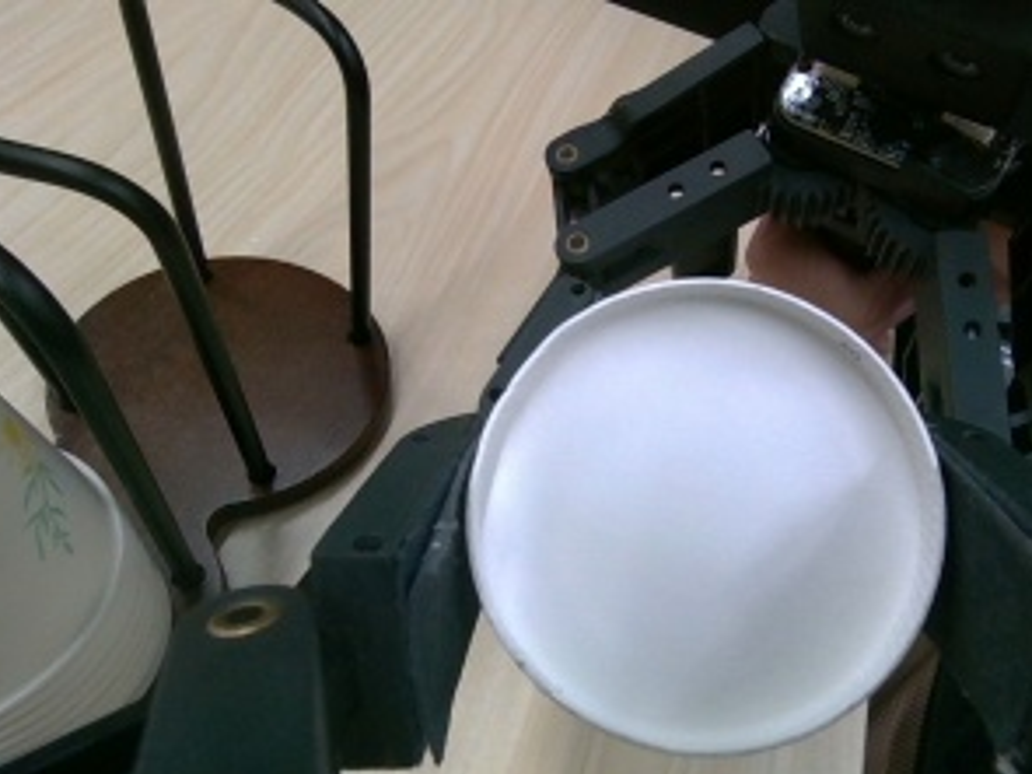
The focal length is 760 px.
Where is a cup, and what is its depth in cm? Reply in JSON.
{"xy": [704, 506], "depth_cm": 8.4}
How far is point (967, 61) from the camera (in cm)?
13.5
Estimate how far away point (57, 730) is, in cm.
17.2
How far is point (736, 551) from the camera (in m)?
0.08
